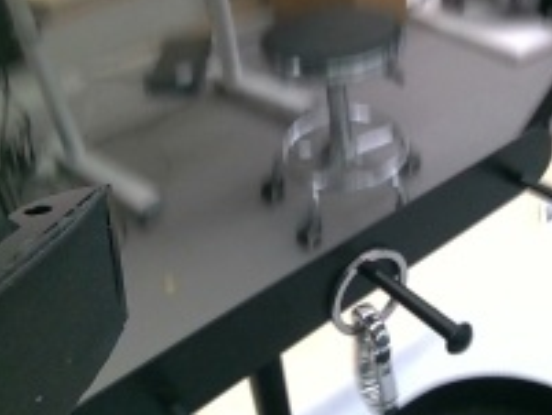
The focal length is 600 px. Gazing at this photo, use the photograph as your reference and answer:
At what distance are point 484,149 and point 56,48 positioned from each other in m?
1.196

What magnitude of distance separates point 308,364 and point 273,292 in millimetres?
239

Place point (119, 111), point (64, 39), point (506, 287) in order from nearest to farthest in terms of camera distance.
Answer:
point (506, 287)
point (64, 39)
point (119, 111)

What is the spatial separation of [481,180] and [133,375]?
0.124 meters

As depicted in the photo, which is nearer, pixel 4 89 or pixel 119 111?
pixel 119 111

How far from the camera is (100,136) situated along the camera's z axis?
2.002 m

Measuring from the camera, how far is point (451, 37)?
2252mm

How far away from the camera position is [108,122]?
207.3 centimetres

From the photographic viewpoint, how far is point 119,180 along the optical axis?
1636 millimetres

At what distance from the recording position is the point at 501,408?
0.325 m

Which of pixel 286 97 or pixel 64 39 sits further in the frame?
pixel 286 97

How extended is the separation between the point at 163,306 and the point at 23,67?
1598mm

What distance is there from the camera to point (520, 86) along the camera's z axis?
1.904m

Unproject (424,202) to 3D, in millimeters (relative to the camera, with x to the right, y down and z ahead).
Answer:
(48, -2, 187)

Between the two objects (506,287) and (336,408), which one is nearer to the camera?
(336,408)

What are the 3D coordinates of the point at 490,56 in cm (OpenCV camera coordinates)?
(78.7, -55.5, 209.0)

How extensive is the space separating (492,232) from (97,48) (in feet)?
4.851

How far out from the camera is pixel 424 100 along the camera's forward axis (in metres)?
1.916

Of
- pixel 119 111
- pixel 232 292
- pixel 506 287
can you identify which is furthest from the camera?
pixel 119 111

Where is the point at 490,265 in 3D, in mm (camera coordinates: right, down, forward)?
(156, 42, 421)

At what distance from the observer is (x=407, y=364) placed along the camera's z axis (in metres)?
0.368

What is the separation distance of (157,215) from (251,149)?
356 millimetres

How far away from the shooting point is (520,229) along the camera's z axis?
0.448 metres
